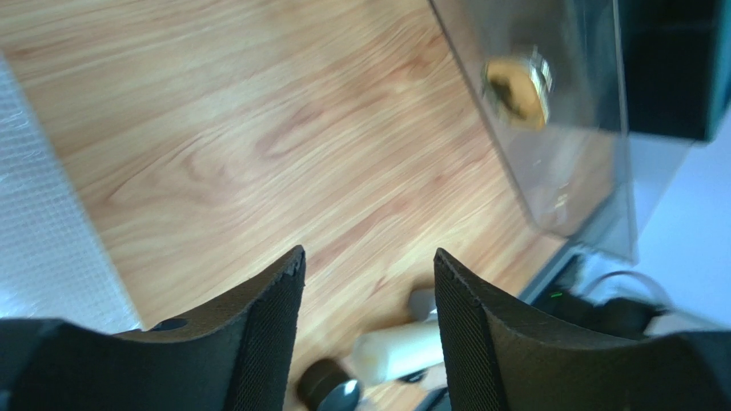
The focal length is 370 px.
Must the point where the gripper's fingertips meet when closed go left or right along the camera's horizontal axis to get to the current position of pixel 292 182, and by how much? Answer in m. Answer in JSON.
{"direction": "left", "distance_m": 0.050}

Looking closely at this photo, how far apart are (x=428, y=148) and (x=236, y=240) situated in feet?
0.57

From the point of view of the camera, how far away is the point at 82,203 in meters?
0.17

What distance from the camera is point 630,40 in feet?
0.78

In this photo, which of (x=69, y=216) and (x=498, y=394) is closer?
(x=498, y=394)

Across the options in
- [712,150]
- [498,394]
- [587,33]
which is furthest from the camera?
[712,150]

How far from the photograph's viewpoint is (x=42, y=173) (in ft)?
0.53

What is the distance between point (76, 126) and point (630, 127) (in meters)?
0.36

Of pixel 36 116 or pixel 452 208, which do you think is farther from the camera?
pixel 452 208

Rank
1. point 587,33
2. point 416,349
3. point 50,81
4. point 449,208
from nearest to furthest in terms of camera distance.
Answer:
point 50,81, point 587,33, point 416,349, point 449,208

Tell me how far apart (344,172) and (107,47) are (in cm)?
14.9

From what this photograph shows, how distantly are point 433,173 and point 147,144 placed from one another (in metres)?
0.22

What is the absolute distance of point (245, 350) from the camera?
80 mm

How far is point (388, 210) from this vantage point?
306mm

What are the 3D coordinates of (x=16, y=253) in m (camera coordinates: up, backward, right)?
(-0.019, -0.162, -0.157)

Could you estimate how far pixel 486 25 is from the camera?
29.9 cm

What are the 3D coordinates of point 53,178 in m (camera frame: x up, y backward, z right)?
(0.013, -0.163, -0.141)

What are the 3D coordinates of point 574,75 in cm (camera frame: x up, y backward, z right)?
(10.3, -28.4, 15.7)

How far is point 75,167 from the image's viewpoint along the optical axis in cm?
16.6

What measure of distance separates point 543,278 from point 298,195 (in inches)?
18.06

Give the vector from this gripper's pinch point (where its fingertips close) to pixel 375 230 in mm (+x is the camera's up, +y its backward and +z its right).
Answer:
(2, -153, 5)

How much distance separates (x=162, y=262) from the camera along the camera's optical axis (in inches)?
8.00

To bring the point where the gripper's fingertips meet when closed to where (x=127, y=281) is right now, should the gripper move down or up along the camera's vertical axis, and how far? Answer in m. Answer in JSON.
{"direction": "down", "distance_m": 0.019}

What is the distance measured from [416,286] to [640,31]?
261 mm

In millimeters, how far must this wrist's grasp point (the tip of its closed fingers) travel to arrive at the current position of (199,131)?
118

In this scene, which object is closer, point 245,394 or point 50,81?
point 245,394

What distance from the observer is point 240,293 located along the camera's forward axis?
97 mm
